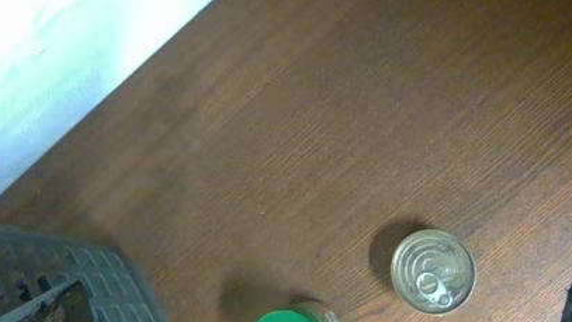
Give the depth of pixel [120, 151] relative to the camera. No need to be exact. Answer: about 0.59 m
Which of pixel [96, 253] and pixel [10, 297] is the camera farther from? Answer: pixel [96, 253]
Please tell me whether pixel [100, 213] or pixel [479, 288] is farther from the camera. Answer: pixel [100, 213]
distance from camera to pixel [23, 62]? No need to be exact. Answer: about 0.50 m
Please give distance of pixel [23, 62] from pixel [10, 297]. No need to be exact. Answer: about 0.27 m
